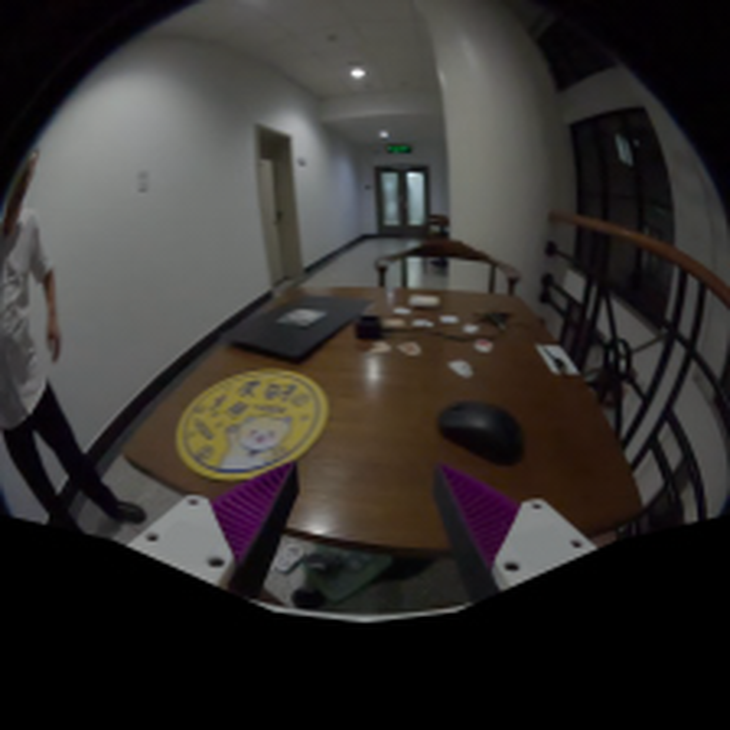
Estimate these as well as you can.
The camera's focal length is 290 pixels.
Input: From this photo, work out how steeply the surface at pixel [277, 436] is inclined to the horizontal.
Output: 0 degrees.
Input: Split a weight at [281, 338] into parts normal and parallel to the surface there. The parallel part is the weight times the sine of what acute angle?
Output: 3 degrees.
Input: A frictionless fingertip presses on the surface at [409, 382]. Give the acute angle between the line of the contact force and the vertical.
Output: 0 degrees.
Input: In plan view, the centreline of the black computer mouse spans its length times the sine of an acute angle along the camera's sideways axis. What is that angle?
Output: 47 degrees.
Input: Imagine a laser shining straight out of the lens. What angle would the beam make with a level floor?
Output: 32 degrees.
